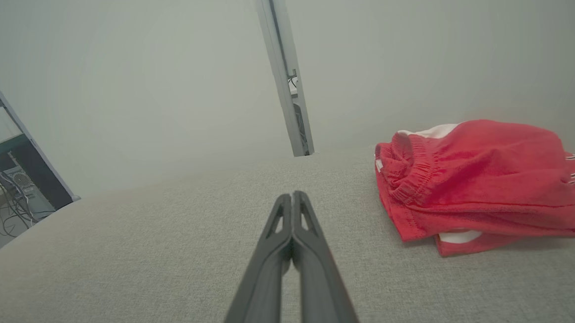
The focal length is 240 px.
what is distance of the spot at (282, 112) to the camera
around 28.6 in
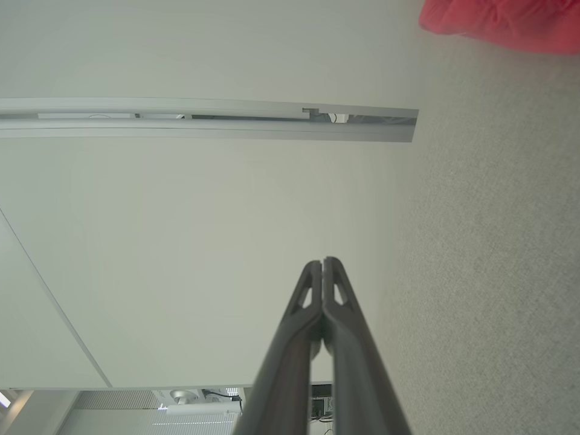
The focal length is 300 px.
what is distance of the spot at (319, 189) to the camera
around 27.0 in
